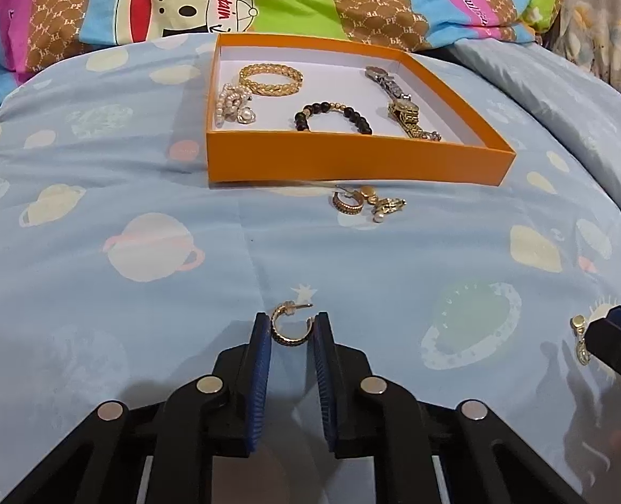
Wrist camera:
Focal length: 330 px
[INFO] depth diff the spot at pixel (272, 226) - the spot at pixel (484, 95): -20.0cm
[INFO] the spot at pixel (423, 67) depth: 29.0cm
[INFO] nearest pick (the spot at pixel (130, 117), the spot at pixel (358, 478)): the spot at pixel (358, 478)
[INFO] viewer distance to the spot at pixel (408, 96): 26.8cm
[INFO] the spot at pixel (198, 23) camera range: 36.0cm
